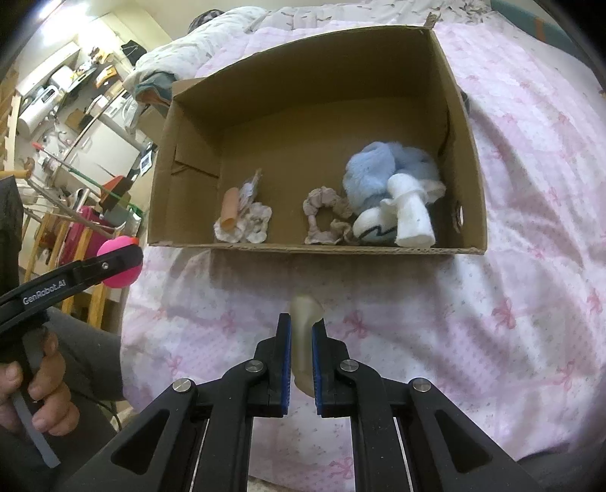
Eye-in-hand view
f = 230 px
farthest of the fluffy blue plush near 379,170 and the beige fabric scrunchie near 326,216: beige fabric scrunchie
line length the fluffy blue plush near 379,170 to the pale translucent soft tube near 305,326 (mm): 123
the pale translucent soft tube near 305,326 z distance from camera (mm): 115
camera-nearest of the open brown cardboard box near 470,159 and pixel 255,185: open brown cardboard box near 470,159
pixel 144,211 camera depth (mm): 1422
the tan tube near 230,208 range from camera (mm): 224
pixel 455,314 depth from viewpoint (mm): 145
